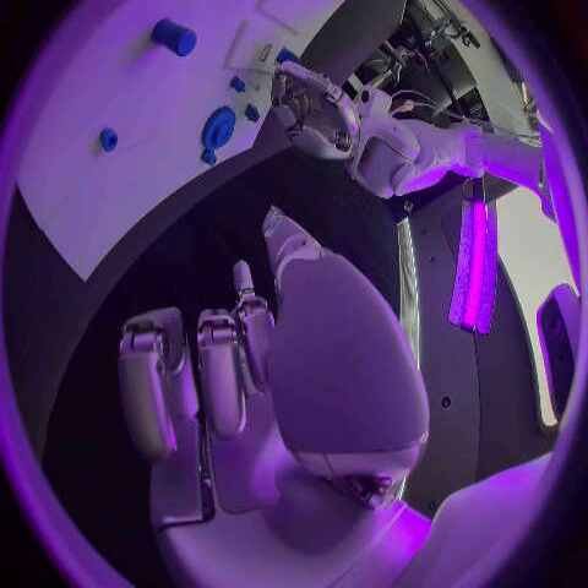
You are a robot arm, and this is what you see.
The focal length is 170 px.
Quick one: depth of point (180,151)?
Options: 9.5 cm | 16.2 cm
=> 16.2 cm
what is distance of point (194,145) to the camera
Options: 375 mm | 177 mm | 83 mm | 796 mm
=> 177 mm
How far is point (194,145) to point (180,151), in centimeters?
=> 2.4 cm
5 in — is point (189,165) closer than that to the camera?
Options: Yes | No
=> No
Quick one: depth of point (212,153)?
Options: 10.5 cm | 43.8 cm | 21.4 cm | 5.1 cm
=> 21.4 cm
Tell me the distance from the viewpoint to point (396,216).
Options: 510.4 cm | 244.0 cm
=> 244.0 cm
